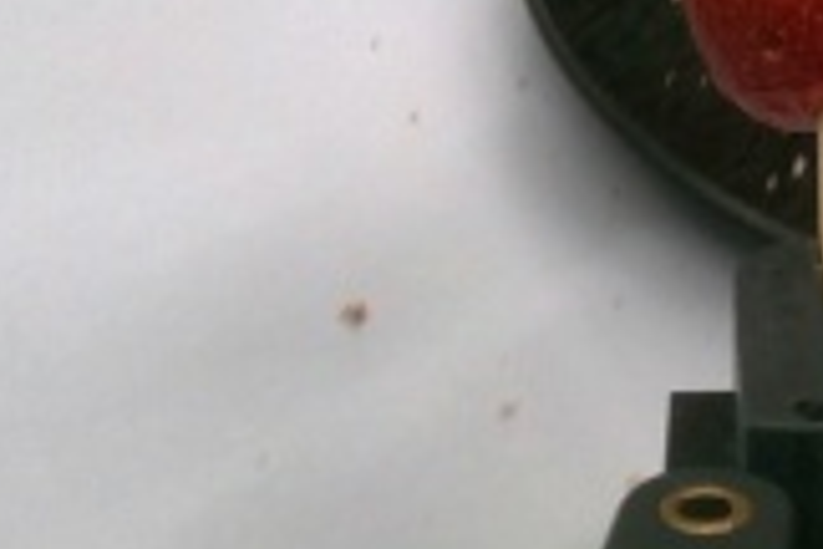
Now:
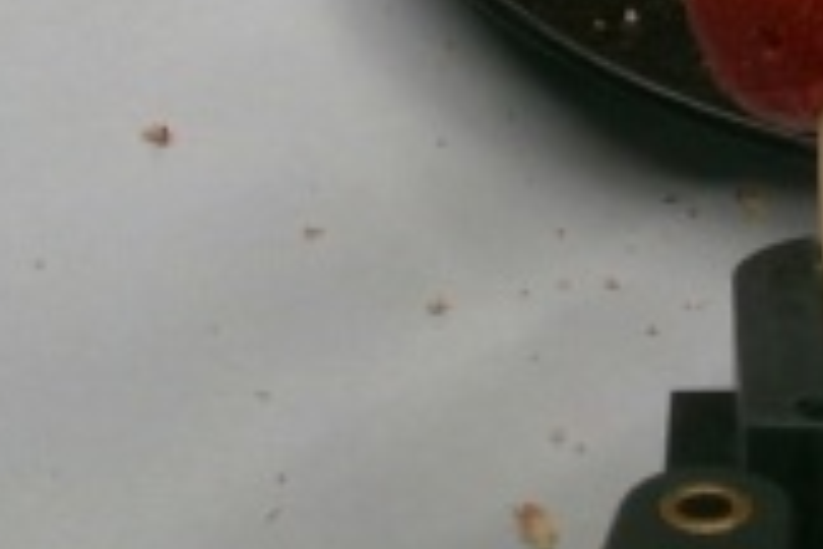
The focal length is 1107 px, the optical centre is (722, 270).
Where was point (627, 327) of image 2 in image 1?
hidden
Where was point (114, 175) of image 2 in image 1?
[315, 358]
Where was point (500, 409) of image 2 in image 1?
out of view
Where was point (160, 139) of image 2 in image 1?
[353, 316]
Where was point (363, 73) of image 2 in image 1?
[535, 229]
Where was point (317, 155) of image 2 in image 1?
[501, 323]
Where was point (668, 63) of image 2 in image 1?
out of view
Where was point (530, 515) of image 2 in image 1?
out of view
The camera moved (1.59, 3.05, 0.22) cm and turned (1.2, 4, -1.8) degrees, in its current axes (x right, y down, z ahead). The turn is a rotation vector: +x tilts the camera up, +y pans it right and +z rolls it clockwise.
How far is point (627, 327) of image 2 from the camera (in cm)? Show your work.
Same point in image 1: hidden, so can't triangulate
Depth by eye ≈ 17.0 cm
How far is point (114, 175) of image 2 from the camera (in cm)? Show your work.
Same point in image 1: (315, 358)
Lens distortion: small
Corrected for the turn = (315, 358) rotated by (-1.2, -4, 1.8) degrees = (221, 370)
Parallax in y = 370 - 175 = 195 px
Pixels from centre = 370 - 270 = 100 px
Depth = (focal length × move down - pixels from centre × move ahead) / parallax = (1107 × 3.05 - 100 × 0.22) / 195 = (3376.35 - 22) / 195 = 3354.35 / 195 = 17.2 cm
